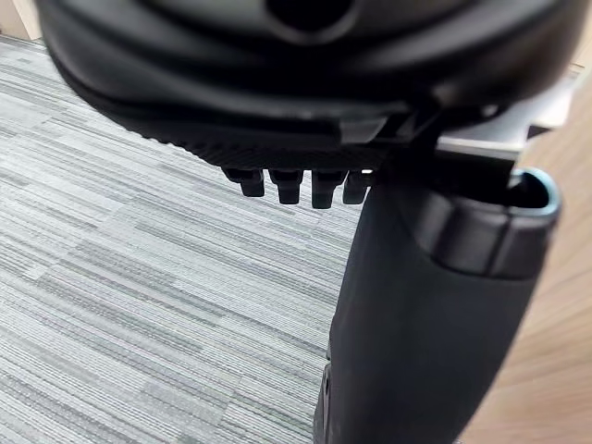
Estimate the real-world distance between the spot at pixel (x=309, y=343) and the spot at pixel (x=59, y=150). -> 0.933 meters
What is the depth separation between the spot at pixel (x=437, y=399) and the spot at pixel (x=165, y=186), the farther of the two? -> 0.751 meters
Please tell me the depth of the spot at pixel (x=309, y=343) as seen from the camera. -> 0.571 meters
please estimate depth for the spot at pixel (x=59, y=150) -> 0.834 meters
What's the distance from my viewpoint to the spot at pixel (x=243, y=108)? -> 0.043 meters
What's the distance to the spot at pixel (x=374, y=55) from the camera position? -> 0.037 meters
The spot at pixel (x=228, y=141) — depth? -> 0.052 meters
